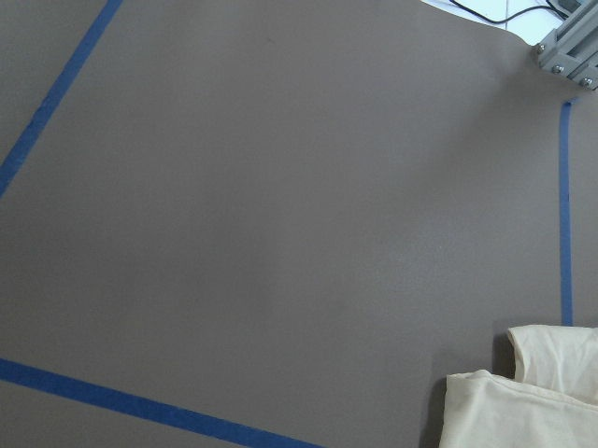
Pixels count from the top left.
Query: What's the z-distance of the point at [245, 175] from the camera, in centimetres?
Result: About 30.3 cm from the camera.
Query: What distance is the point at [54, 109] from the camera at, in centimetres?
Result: It's 28.6 cm away.
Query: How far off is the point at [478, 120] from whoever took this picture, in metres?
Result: About 0.374 m from the camera.
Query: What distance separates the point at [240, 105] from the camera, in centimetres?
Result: Somewhere near 32.2 cm.
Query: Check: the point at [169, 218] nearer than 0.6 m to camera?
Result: Yep
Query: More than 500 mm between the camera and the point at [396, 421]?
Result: Nope
